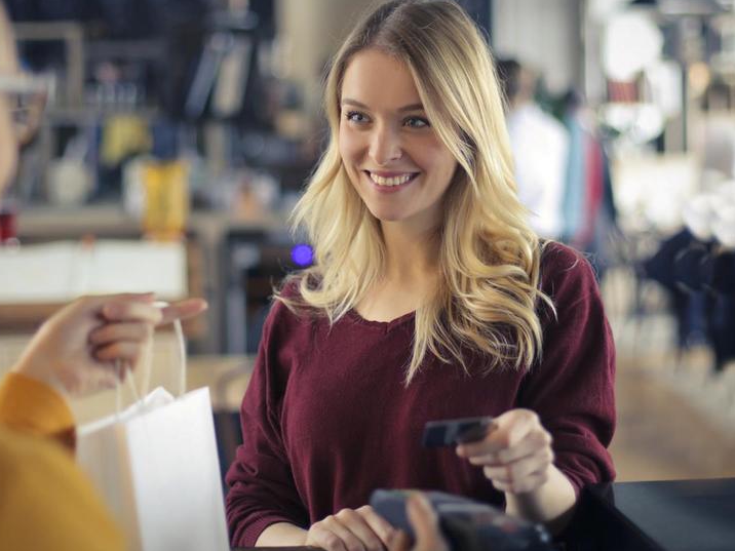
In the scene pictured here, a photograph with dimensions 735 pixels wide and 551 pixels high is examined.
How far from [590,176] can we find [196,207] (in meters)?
2.89

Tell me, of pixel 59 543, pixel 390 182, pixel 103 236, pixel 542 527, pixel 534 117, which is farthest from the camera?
pixel 534 117

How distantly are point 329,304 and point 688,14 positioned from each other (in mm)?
7688

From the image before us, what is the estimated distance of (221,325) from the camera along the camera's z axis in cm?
531

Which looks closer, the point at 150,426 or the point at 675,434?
the point at 150,426

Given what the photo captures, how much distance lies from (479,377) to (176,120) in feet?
16.0

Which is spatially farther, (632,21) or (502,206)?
(632,21)

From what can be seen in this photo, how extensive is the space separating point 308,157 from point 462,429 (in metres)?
7.97

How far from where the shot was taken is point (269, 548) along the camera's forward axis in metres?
1.32

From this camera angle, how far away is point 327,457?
1707mm

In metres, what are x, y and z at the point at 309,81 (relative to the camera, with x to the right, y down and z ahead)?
(-0.51, -1.69, 10.20)

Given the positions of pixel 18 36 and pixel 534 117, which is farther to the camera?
pixel 18 36

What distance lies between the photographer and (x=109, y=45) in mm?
10622

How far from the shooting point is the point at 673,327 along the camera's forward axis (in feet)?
29.2

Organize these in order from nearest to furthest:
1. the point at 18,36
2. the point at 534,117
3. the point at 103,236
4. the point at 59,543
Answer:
1. the point at 59,543
2. the point at 103,236
3. the point at 534,117
4. the point at 18,36

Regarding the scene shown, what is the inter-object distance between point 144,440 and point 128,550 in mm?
104

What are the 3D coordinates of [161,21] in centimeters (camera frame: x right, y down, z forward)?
(-194, -240, 1099)

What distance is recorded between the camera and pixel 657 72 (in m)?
13.6

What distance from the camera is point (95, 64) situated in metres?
10.7

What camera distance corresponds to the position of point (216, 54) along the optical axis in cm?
631

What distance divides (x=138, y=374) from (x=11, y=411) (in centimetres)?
209

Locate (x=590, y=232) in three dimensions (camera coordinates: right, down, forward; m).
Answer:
(1.54, -0.30, 8.11)

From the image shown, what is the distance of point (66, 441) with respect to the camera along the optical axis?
3.52 ft
